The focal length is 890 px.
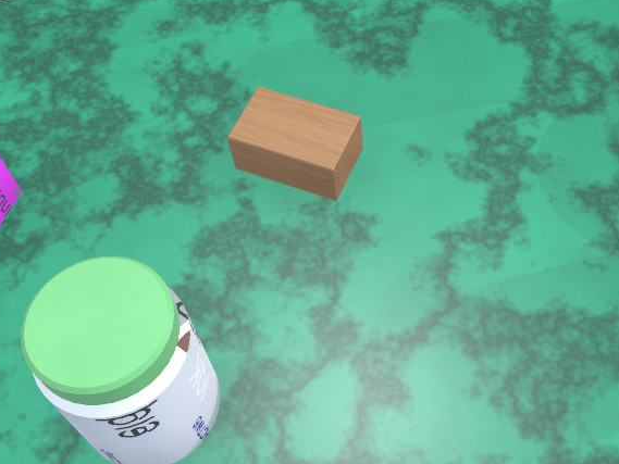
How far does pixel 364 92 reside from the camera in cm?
52.0

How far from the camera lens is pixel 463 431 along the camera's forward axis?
0.408m

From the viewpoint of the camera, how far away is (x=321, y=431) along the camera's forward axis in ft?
1.360

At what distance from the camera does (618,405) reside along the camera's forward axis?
40.7 cm

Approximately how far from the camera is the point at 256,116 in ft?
1.572

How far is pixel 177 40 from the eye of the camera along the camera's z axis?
1.820ft

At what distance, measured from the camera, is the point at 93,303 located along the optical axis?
35.3 centimetres

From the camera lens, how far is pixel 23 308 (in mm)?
465

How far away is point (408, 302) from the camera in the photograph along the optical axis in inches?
17.54

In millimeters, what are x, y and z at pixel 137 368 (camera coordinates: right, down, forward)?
(-64, 51, 337)
